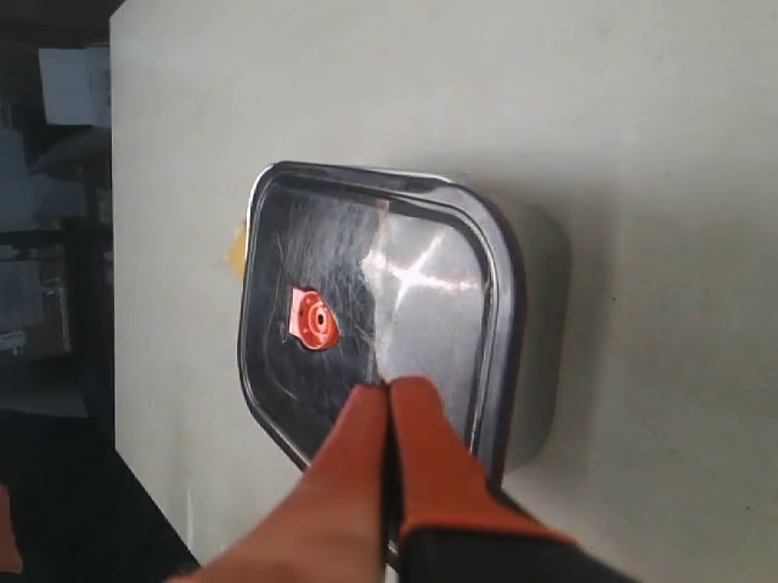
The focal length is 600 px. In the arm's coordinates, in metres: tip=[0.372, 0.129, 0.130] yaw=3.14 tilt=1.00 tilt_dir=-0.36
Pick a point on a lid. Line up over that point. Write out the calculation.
Lid: at (366, 305)
Where the gripper would land: (755, 356)
Gap right in the image ≈ -0.135 m
Gap up in the image ≈ 0.006 m
Image right, in the arm's axes = (cos(yaw), sin(yaw)) = (cos(3.14), sin(3.14)) = (-1.000, 0.002)
Image up, in the arm's axes = (-sin(yaw), cos(yaw)) = (-0.002, -1.000)
Move = gap right × image right + gap up × image up = -0.135 × (-1.000, 0.002) + 0.006 × (-0.002, -1.000) = (0.135, -0.006) m
Target = tip + move = (0.372, 0.129) + (0.135, -0.006) = (0.507, 0.123) m
Length of the move = √(0.135² + (-0.006)²) = 0.135 m
Already lined up (within 0.02 m)? 0.135 ≥ 0.02, so no
